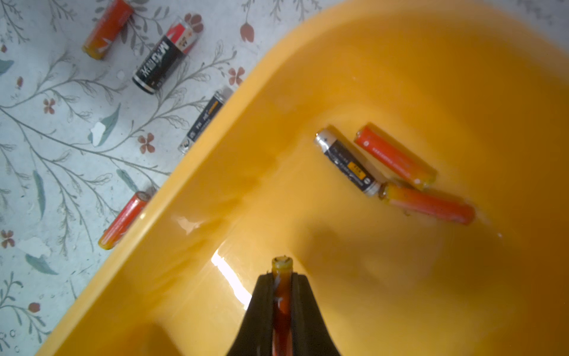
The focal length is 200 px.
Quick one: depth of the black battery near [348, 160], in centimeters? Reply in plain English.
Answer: The estimated depth of the black battery near [348, 160] from the camera is 10.8 centimeters.
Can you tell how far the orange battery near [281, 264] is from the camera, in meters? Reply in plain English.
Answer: In camera coordinates, the orange battery near [281, 264] has a depth of 0.086 meters.
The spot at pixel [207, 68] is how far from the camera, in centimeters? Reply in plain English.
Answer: From where the picture was taken, the spot at pixel [207, 68] is about 13.7 centimeters away.
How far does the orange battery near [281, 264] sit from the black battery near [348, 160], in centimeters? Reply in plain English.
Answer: Measured in 3D, the distance from the black battery near [348, 160] to the orange battery near [281, 264] is 6.1 centimeters.
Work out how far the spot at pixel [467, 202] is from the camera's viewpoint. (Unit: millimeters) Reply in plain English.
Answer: From where the picture was taken, the spot at pixel [467, 202] is about 107 millimeters away.
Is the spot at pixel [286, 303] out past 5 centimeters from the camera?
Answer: Yes.
